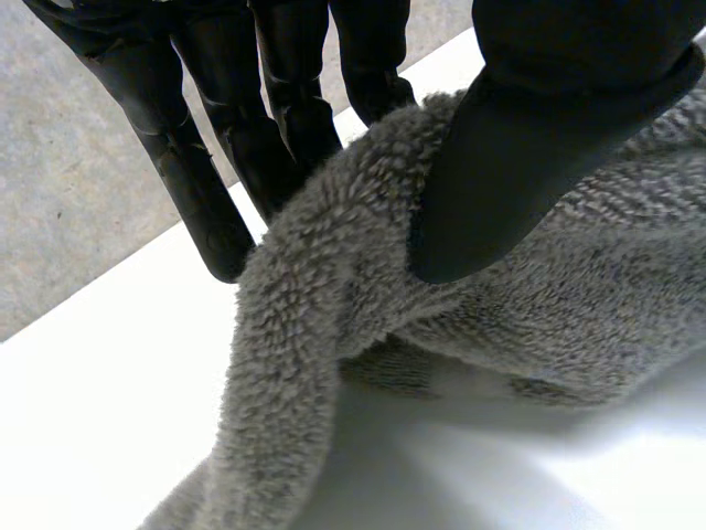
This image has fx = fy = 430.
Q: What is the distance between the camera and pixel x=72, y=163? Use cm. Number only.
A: 58.7
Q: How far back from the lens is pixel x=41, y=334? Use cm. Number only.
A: 54.5
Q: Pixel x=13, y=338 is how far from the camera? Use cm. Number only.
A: 56.9
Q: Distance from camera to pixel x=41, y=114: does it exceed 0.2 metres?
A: yep
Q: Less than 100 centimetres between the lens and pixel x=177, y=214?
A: yep
